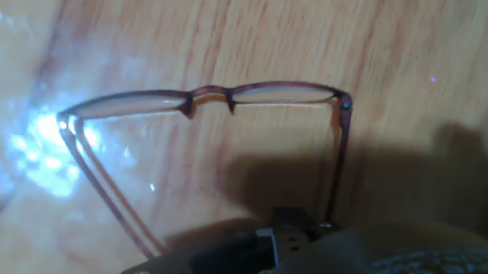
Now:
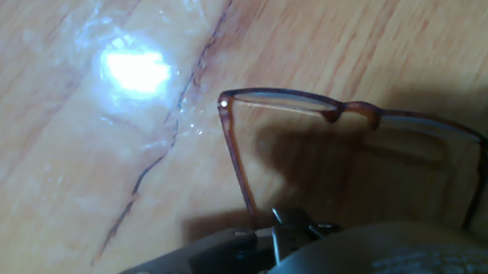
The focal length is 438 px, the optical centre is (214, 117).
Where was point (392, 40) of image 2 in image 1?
[236, 27]
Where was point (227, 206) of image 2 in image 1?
[99, 233]
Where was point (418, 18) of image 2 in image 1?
[257, 2]
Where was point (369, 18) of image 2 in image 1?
[209, 10]
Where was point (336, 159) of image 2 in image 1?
[206, 158]
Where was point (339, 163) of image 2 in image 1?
[210, 161]
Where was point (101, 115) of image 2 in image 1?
out of view
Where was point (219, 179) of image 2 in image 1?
[84, 205]
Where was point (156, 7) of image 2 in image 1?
out of view
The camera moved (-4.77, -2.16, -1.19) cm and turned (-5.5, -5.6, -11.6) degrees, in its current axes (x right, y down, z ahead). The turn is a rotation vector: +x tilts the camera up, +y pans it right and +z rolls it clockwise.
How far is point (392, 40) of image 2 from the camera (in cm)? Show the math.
Match in image 1: (236, 27)
Lens distortion: small
With the camera's turn undone = (236, 27) rotated by (5.5, 5.6, 11.6) degrees = (303, -8)
Shift in x = 303 - 392 = -89 px
Pixels from centre = 303 - 214 = 89 px
Depth = (focal length · move right - pixels from centre · move ahead) / shift = (438 · (-4.77) - 89 · (-1.19)) / (-89) = (-2089.26 - (-105.91)) / (-89) = -1983.35 / (-89) = 22.3 cm
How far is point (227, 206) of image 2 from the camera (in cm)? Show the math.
Match in image 1: (99, 233)
Lens distortion: small
With the camera's turn undone = (99, 233) rotated by (5.5, 5.6, 11.6) degrees = (129, 167)
Shift in x = 129 - 227 = -98 px
Pixels from centre = 129 - 214 = -85 px
Depth = (focal length · move right - pixels from centre · move ahead) / shift = (438 · (-4.77) - (-85) · (-1.19)) / (-98) = (-2089.26 - 101.15) / (-98) = -2190.41 / (-98) = 22.4 cm
